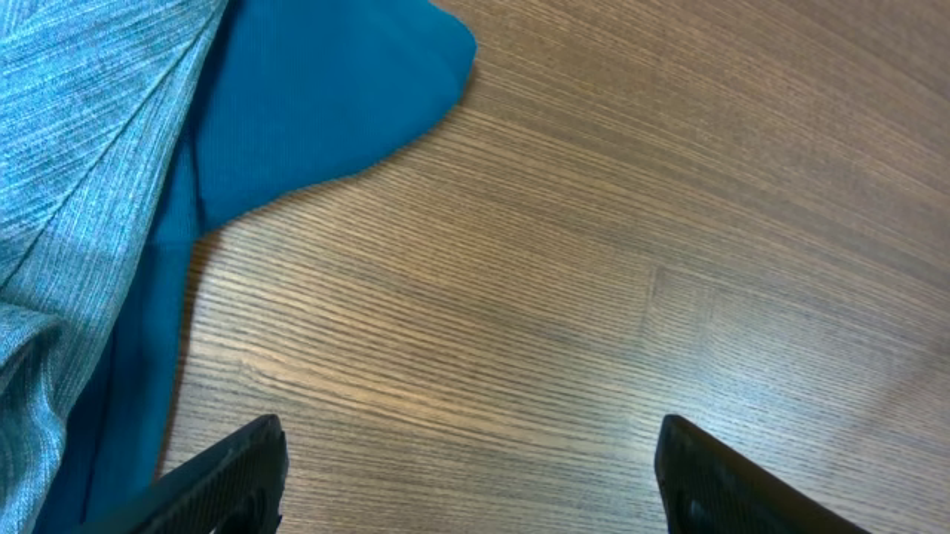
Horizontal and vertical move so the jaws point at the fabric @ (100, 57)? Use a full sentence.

Lining the jaws up with the fabric @ (100, 57) requires a translation of 110 mm to the left and 66 mm up.

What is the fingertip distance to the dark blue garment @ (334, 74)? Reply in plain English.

Straight-line range from the fingertips to the dark blue garment: 153 mm.

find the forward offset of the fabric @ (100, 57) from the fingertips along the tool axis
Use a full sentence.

In the pointing direction, the distance still to close between the jaws and the fabric @ (100, 57) is 83 mm.

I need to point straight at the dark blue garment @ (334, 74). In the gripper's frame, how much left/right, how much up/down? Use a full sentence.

The sideways and vertical offset from the gripper's axis to the dark blue garment @ (334, 74) is 55 mm to the left and 58 mm up.

